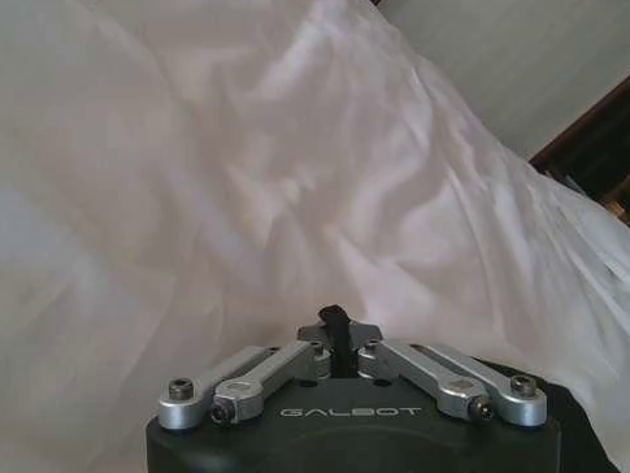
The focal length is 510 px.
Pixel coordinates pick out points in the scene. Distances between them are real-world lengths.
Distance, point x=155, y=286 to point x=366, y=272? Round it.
14 cm
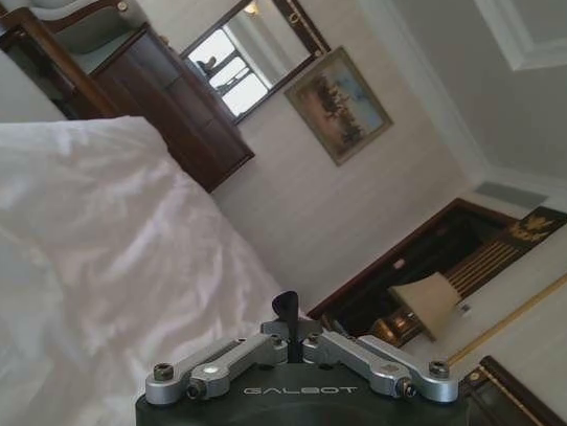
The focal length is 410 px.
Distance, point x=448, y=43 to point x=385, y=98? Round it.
65 cm
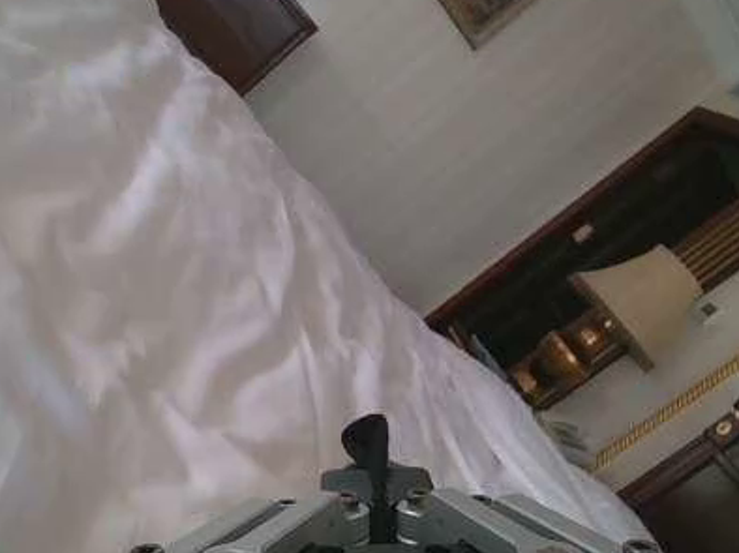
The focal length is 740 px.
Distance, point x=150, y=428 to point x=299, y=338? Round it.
32 cm
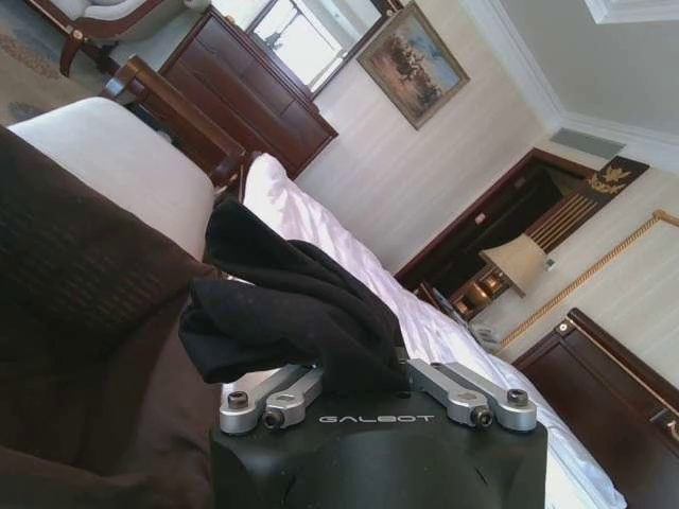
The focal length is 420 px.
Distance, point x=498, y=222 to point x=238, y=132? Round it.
255 cm
